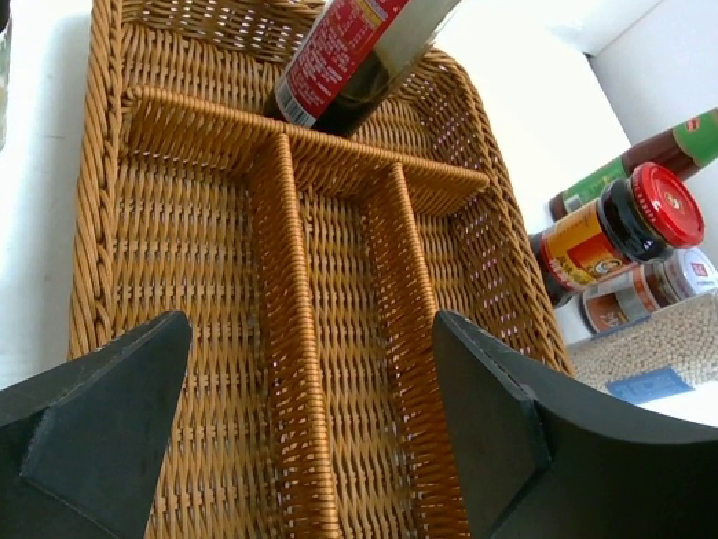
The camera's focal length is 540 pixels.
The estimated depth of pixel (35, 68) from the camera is 12.0 inches.
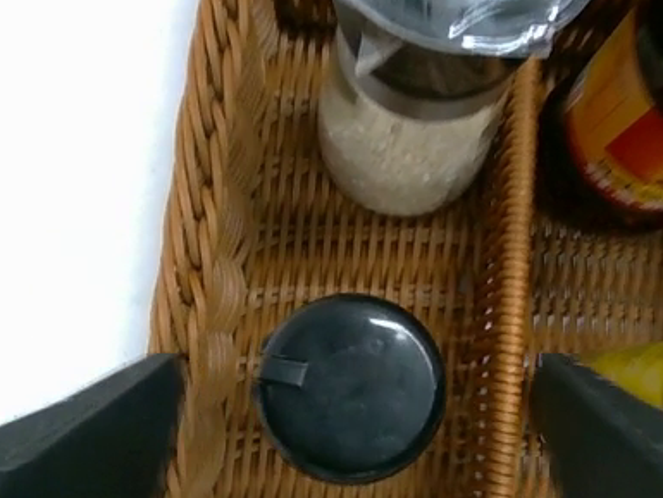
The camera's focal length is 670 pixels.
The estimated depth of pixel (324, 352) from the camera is 5.5 inches.
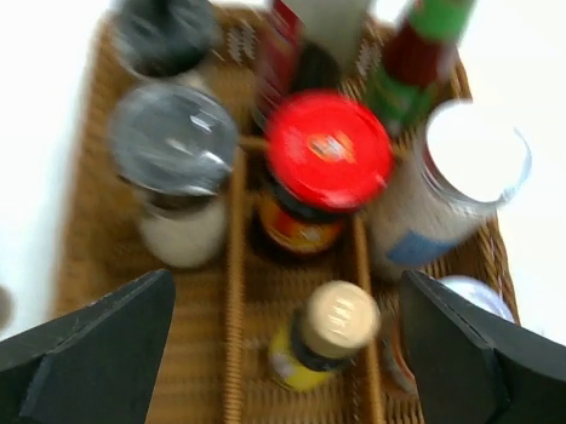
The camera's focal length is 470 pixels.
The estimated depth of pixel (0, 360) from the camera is 3.1 inches.
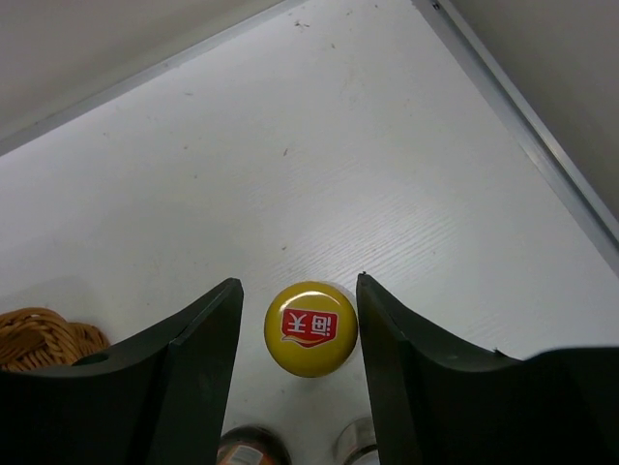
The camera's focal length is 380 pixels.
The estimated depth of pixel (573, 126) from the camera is 13.7 inches.
